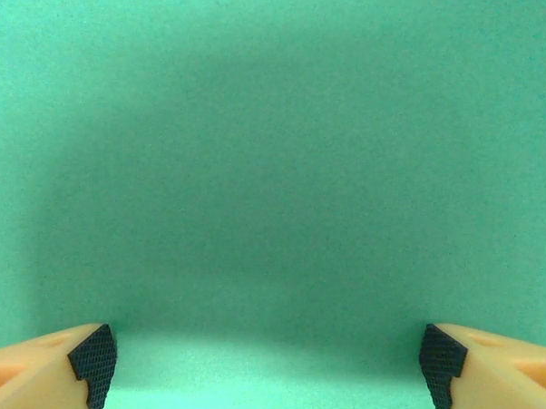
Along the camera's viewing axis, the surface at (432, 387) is 3.5 in out.
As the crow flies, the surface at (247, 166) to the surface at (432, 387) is 2.8 in.
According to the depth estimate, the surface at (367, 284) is 3.6 in from the camera.
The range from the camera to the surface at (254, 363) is 3.7 in.
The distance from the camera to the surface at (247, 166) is 3.4 in.
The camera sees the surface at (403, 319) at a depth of 3.6 in.
